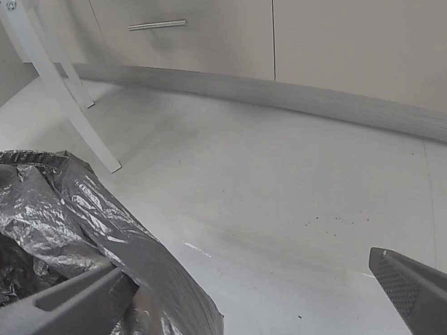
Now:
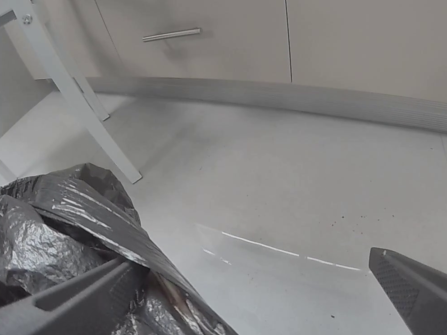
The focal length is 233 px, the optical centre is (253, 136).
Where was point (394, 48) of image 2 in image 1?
[380, 51]
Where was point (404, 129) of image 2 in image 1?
[387, 133]
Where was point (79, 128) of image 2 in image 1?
[61, 115]
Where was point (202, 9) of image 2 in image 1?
[189, 1]
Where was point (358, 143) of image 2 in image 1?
[339, 144]
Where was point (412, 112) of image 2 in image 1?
[396, 116]
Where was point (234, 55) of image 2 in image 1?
[219, 48]
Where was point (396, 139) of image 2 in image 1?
[378, 142]
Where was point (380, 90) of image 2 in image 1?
[364, 93]
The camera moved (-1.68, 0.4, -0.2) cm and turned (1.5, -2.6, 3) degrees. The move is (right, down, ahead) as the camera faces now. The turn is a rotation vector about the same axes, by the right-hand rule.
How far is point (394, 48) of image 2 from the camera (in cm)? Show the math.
In image 1: (380, 51)
Lens distortion: too large to triangulate
Estimated depth: about 31.4 cm
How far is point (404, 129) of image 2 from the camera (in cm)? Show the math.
In image 1: (387, 133)
Lens distortion: too large to triangulate
Estimated depth: about 45.8 cm
